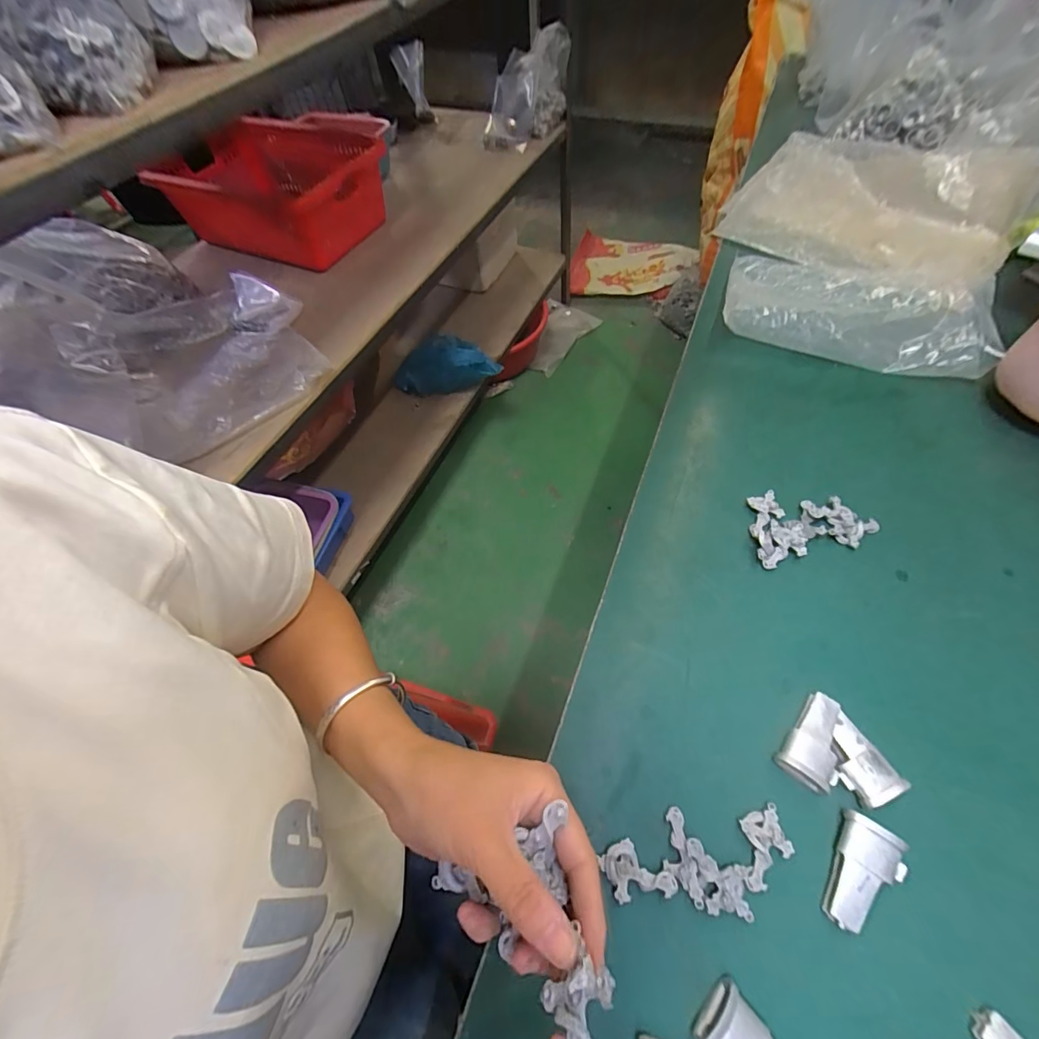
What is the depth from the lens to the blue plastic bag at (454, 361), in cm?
123.3
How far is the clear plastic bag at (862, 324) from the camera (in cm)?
54.9
